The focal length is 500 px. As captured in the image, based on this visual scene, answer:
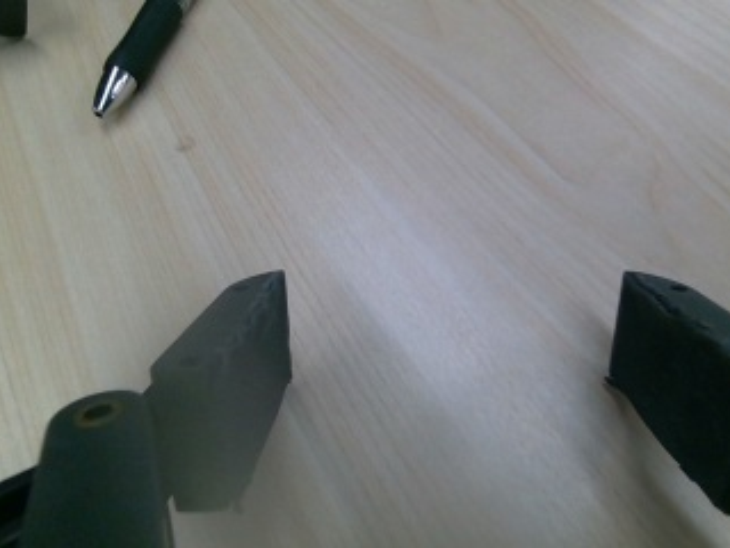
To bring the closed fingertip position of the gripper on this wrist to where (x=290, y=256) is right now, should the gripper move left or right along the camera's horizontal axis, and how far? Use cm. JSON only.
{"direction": "left", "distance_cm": 3.7}

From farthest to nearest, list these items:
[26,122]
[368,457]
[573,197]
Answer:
[26,122], [573,197], [368,457]

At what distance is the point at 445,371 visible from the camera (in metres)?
0.11

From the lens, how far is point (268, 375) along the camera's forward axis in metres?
0.08

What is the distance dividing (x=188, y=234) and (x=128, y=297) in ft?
0.07

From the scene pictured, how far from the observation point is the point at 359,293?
0.392ft

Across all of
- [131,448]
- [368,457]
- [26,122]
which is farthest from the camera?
[26,122]

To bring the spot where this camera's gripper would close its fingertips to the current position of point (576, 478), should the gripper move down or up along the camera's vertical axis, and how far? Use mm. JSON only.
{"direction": "down", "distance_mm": 33}

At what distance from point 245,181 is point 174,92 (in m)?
0.05

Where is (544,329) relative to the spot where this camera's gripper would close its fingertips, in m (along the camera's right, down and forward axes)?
(0.022, 0.006, -0.003)

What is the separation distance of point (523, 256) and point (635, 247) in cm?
2.7

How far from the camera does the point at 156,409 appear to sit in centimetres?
6.5

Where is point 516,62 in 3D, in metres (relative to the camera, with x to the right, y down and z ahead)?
(0.048, -0.067, 0.153)

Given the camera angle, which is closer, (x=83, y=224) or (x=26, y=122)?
(x=83, y=224)

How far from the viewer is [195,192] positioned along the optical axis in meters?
0.14

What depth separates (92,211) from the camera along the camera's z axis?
14.5cm

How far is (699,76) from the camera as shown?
14.0 centimetres

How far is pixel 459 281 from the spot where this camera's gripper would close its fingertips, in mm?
9

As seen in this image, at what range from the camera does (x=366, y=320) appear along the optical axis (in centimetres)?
11.5

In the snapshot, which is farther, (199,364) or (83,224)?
(83,224)

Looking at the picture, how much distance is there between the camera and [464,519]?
92mm

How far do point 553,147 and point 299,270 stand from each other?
3.03 inches

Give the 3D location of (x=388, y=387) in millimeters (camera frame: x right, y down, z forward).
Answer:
(5, 24, 107)

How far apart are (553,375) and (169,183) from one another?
11.5 centimetres

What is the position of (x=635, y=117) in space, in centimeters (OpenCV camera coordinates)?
(7.8, -4.5, 13.5)

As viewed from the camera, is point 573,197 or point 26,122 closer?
point 573,197

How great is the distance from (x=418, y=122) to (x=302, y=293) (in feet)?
0.21
